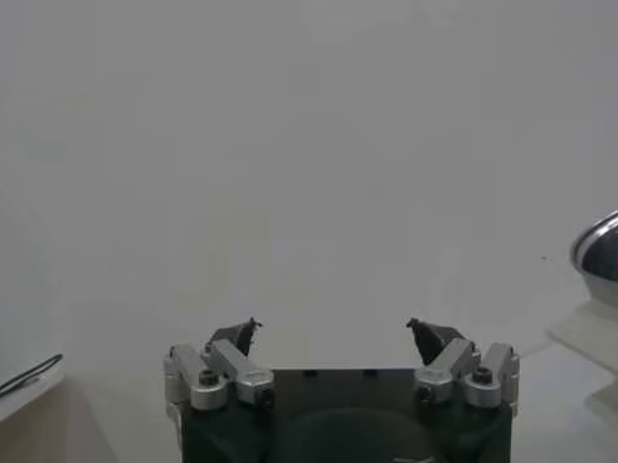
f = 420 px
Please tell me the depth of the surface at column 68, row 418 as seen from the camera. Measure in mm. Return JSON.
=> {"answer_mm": 652}
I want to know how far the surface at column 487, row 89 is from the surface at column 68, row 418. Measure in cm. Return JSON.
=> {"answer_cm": 81.1}
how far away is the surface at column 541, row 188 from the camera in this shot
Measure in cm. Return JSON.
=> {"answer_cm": 59.8}
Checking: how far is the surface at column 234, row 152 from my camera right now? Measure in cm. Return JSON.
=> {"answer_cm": 60.2}
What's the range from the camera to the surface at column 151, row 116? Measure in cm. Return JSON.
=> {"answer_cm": 59.9}
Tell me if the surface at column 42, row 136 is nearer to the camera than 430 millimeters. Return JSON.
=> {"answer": false}
